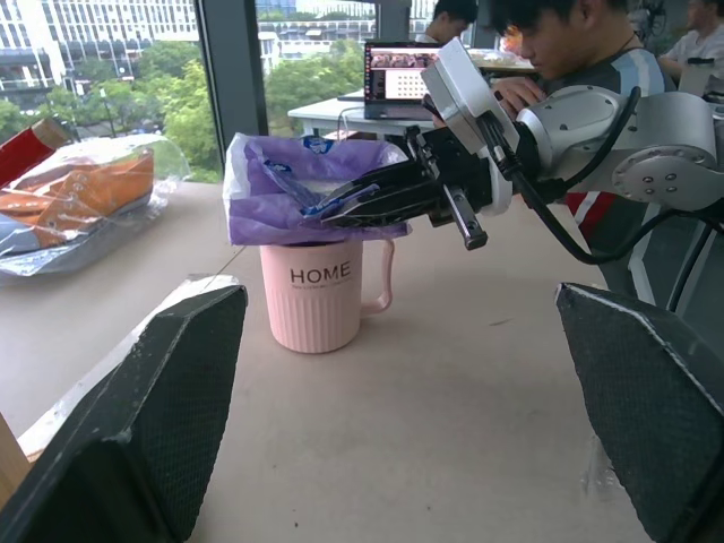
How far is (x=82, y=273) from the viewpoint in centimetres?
46.2

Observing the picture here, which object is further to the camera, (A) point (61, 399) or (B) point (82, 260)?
(B) point (82, 260)

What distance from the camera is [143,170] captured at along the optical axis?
56.3 centimetres

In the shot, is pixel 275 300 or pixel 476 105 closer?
pixel 476 105

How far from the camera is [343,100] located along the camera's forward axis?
4.284ft

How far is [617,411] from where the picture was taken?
3.12 inches

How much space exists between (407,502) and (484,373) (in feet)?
0.391

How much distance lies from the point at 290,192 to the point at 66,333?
250 millimetres

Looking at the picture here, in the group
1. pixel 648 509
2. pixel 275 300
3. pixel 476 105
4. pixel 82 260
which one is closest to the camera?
pixel 648 509

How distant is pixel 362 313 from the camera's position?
37.8 cm

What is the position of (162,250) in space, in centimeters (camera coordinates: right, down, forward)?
(-22.6, -2.6, 50.4)

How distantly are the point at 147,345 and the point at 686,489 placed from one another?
82 millimetres

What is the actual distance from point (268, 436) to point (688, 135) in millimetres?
312

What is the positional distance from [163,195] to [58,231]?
0.636 ft

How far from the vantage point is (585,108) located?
0.276 metres

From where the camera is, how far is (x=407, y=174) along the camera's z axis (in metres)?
0.283

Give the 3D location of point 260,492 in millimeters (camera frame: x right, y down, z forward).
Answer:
(-56, 122, 247)

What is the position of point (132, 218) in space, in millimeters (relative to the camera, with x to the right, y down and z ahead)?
(-279, -66, 542)

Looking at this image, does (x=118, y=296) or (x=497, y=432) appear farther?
(x=118, y=296)

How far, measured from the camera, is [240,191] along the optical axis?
27.8cm

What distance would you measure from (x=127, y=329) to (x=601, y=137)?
1.270ft

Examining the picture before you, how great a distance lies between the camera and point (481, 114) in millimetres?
233

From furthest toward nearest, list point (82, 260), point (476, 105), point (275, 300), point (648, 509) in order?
point (82, 260) → point (275, 300) → point (476, 105) → point (648, 509)
